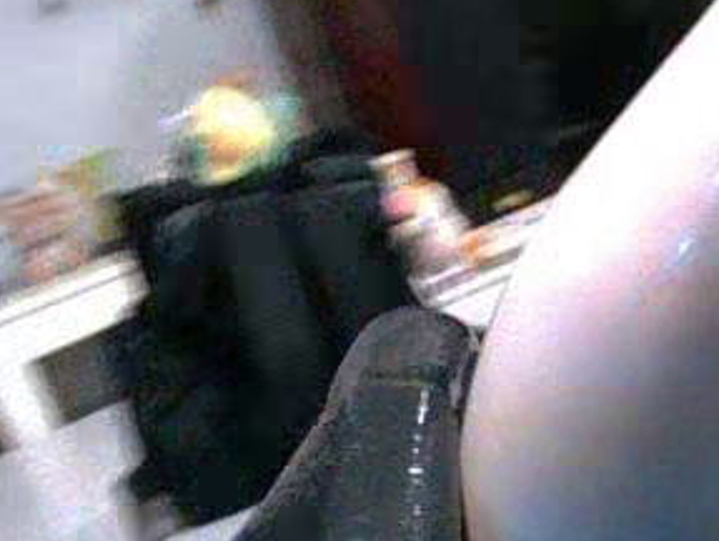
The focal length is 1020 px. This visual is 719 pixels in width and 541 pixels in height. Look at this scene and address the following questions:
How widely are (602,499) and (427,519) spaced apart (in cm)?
1.1

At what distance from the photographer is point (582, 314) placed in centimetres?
6.1

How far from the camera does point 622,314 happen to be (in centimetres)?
6.0

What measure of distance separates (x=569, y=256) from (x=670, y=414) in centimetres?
1.2

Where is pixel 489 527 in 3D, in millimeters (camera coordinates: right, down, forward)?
(8, 16, 65)

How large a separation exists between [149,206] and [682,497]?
84.9 centimetres

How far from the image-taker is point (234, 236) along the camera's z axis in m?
0.80

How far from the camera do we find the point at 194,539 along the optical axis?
2.751 feet

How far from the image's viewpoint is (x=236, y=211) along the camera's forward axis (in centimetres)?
80.4

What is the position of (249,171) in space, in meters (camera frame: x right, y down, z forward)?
(-0.091, -0.084, 0.874)

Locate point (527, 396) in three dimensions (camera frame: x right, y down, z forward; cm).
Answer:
(1.1, 0.8, 6.4)

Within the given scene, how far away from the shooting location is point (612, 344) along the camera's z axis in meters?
0.06

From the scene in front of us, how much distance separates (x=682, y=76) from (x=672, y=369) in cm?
1.8

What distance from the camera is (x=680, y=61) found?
0.201 ft

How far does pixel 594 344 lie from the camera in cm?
6.0

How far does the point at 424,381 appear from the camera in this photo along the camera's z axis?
71 mm
